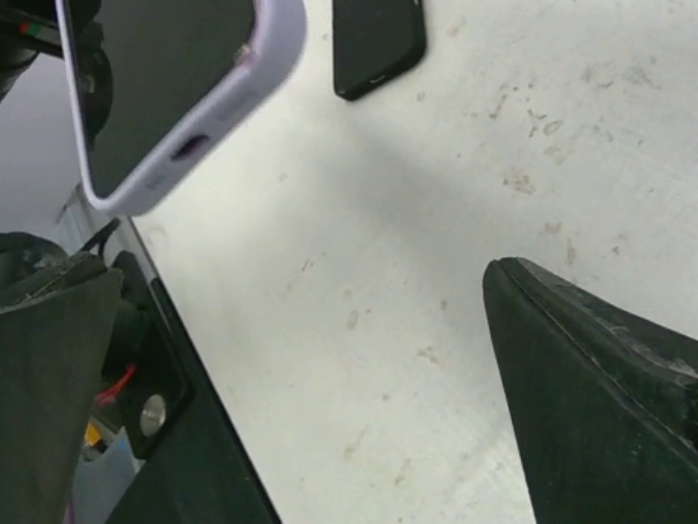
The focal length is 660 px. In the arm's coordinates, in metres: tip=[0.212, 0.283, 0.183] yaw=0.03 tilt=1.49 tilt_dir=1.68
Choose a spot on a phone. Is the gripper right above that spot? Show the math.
Phone: pixel (380, 35)
Spot straight below the gripper: (629, 411)
Offset right in the image ~ -0.093 m
Offset up in the image ~ 0.268 m
Image right, in the arm's axes = (cos(yaw), sin(yaw)) = (cos(0.03), sin(0.03)) = (1.000, 0.030)
Image up, in the arm's axes = (-sin(yaw), cos(yaw)) = (-0.030, 1.000)
Move = offset right * image right + offset up * image up = -0.093 * (1.000, 0.030) + 0.268 * (-0.030, 1.000) = (-0.101, 0.265) m
Target = tip + move = (0.212, 0.283) + (-0.101, 0.265) = (0.111, 0.548) m
Length of the move = sqrt((-0.101)**2 + 0.265**2) = 0.284 m
Lined up (within 0.02 m)? 0.284 >= 0.02, so no
